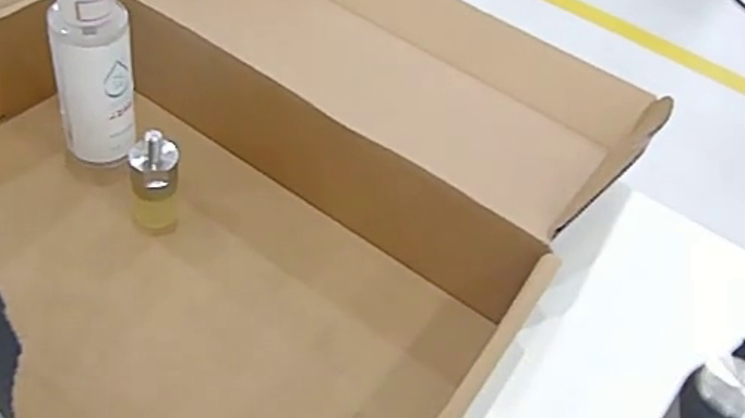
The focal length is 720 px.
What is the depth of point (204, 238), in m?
0.40
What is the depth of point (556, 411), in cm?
37.0
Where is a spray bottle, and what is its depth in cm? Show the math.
Position in the image: (87, 18)
Opposite edges: (51, 48), (129, 41)
Size in pixels = sqrt((129 - 51)^2 + (48 - 41)^2) = 78 px
Actual size: about 3.8 cm
Depth = focal length * actual size / size in pixels = 720 * 3.8 / 78 = 35.1 cm
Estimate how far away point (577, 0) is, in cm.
199.7
